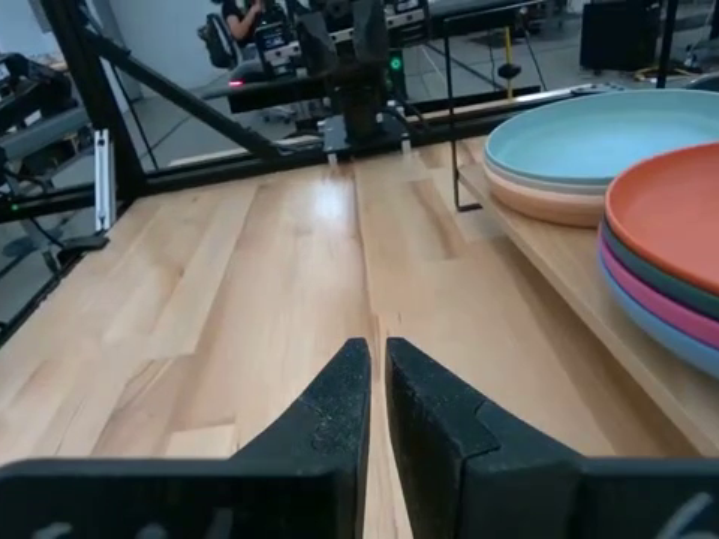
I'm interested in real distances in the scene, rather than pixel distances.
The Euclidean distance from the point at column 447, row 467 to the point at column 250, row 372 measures 29.3 centimeters.
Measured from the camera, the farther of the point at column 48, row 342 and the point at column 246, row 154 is the point at column 246, row 154.
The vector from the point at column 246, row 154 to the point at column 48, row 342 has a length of 43.6 centimeters.
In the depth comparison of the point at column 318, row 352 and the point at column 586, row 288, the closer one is the point at column 586, row 288.
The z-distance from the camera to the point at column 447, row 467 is 6.7 centimeters.
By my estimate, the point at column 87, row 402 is 34.0 centimeters from the camera.
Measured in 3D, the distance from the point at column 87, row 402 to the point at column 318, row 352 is 17.1 centimeters.
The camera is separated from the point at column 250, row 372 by 34.1 centimeters.
